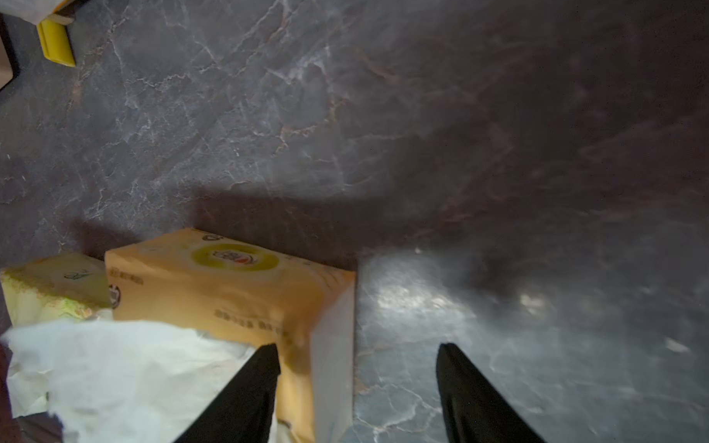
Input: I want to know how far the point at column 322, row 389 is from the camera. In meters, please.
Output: The depth is 0.11 m.
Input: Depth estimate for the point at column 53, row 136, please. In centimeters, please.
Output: Its depth is about 22 cm.
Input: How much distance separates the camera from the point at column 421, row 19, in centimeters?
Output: Its depth is about 10 cm.
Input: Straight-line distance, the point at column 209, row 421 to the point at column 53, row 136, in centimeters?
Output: Roughly 30 cm in a straight line.
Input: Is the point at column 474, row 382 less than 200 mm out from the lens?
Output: yes
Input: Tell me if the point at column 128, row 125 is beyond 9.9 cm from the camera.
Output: yes
